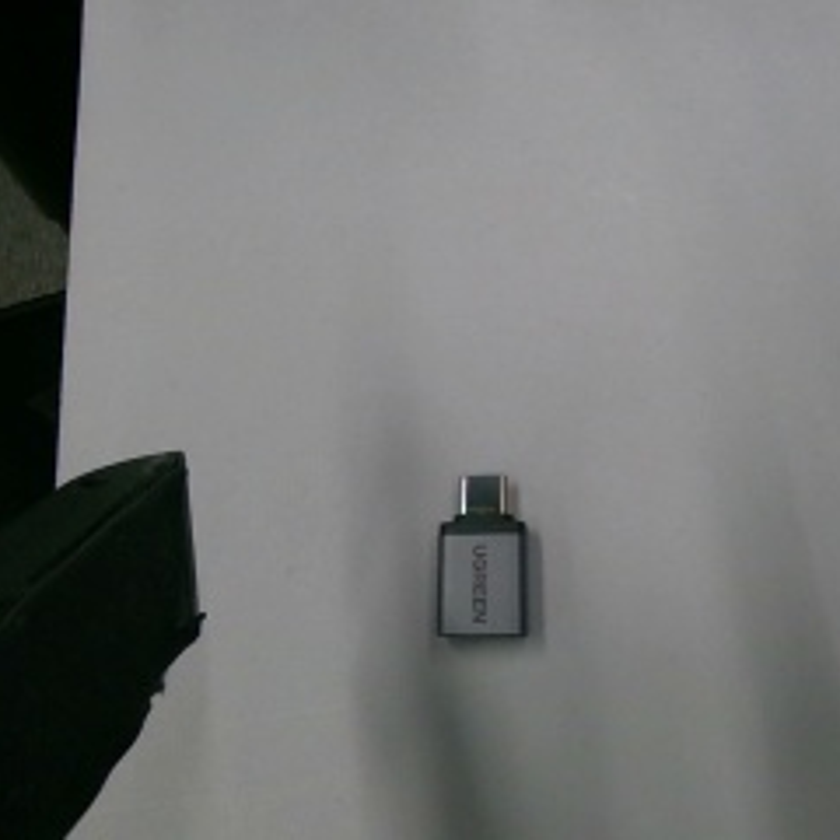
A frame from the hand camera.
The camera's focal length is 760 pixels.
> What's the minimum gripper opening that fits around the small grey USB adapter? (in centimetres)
It measures about 1.4 centimetres.
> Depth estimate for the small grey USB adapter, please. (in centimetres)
12.3 centimetres, roughly.
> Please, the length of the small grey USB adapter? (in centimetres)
I'd put the small grey USB adapter at 2.6 centimetres.
